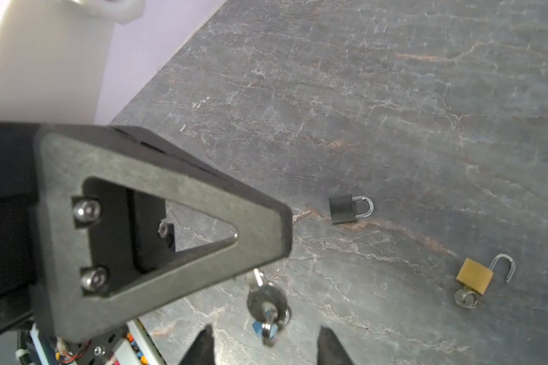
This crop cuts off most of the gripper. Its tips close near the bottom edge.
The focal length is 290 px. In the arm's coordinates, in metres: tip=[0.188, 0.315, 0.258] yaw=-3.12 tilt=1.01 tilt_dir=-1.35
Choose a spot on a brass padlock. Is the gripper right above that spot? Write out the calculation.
Brass padlock: at (474, 275)
Going straight down, the gripper lands at: (335, 349)
Error right in the picture: about 0.143 m
Error up in the picture: about 0.058 m
Picture right, in the arm's axes = (cos(yaw), sin(yaw)) = (cos(-3.12), sin(-3.12)) = (-1.000, -0.022)
Picture up, in the arm's axes = (-sin(yaw), cos(yaw)) = (0.022, -1.000)
Move = error right * picture right + error up * picture up = 0.143 * (-1.000, -0.022) + 0.058 * (0.022, -1.000) = (-0.142, -0.061) m
Target = tip + move = (0.188, 0.315) + (-0.142, -0.061) = (0.046, 0.254) m
Length of the move = sqrt((-0.142)^2 + (-0.061)^2) = 0.155 m
Lined up (within 0.02 m)? 0.155 >= 0.02, so no
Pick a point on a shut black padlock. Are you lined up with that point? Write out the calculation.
Shut black padlock: at (347, 209)
Going straight down, the gripper lands at: (335, 349)
Error right in the picture: about 0.034 m
Error up in the picture: about 0.138 m
Picture right, in the arm's axes = (cos(yaw), sin(yaw)) = (cos(-3.12), sin(-3.12)) = (-1.000, -0.022)
Picture up, in the arm's axes = (-sin(yaw), cos(yaw)) = (0.022, -1.000)
Move = error right * picture right + error up * picture up = 0.034 * (-1.000, -0.022) + 0.138 * (0.022, -1.000) = (-0.031, -0.139) m
Target = tip + move = (0.188, 0.315) + (-0.031, -0.139) = (0.157, 0.176) m
Length of the move = sqrt((-0.031)^2 + (-0.139)^2) = 0.142 m
Lined up (within 0.02 m)? 0.142 >= 0.02, so no
